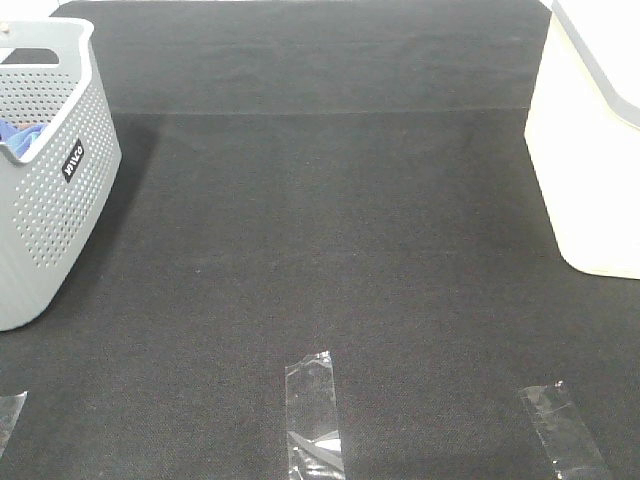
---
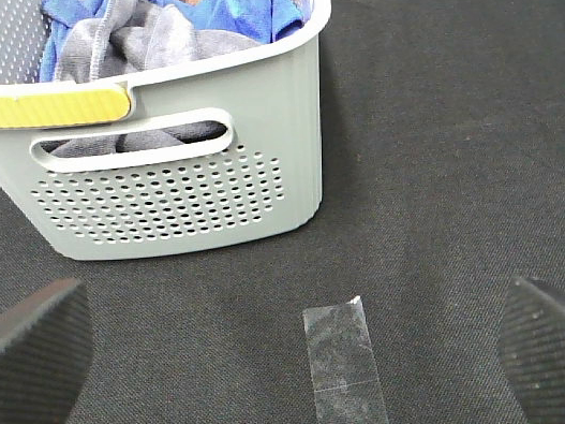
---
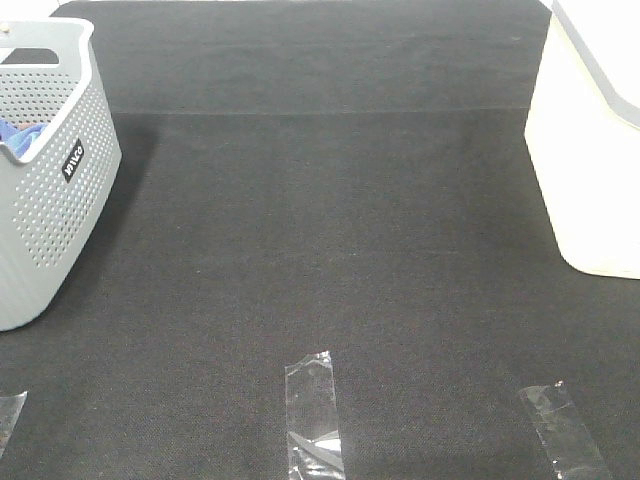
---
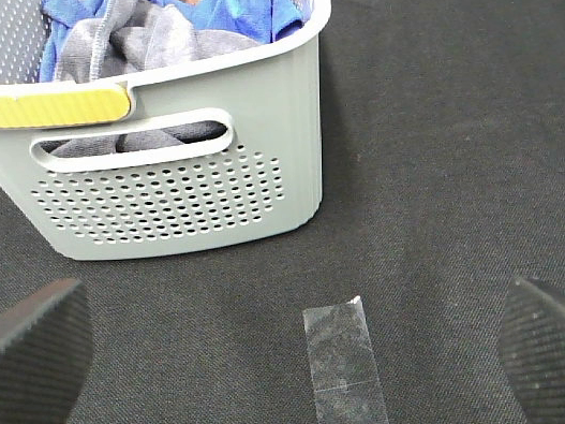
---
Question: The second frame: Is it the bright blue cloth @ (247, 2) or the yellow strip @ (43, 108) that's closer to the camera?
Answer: Depth-wise, of the bright blue cloth @ (247, 2) and the yellow strip @ (43, 108), the nearer is the yellow strip.

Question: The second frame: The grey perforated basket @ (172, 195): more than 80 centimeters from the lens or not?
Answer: No

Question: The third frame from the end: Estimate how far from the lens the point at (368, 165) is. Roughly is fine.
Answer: In camera coordinates, the point at (368, 165) has a depth of 48 centimeters.

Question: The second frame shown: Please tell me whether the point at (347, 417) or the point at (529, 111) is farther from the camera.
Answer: Measured from the camera, the farther of the point at (347, 417) and the point at (529, 111) is the point at (529, 111).

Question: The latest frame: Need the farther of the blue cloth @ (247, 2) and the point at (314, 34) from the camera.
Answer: As for the blue cloth @ (247, 2) and the point at (314, 34), the farther away is the blue cloth @ (247, 2).

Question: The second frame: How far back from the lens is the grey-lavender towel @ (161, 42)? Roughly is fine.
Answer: The grey-lavender towel @ (161, 42) appears at a camera distance of 44 centimeters.

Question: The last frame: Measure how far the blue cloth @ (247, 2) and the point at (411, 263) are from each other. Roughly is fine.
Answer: The distance separating the blue cloth @ (247, 2) and the point at (411, 263) is roughly 29 centimeters.

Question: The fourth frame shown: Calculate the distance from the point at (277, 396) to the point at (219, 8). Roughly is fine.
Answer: Between the point at (277, 396) and the point at (219, 8), the distance is 35 centimeters.

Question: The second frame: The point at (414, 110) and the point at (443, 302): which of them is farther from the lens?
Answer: Of the point at (414, 110) and the point at (443, 302), the more distant from the viewpoint is the point at (414, 110).

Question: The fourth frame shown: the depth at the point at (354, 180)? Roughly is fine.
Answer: In camera coordinates, the point at (354, 180) has a depth of 47 centimeters.

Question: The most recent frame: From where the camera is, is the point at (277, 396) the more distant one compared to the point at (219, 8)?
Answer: No

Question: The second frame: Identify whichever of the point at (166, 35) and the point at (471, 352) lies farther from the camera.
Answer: Seen from the camera, of the point at (166, 35) and the point at (471, 352) the further one is the point at (166, 35).

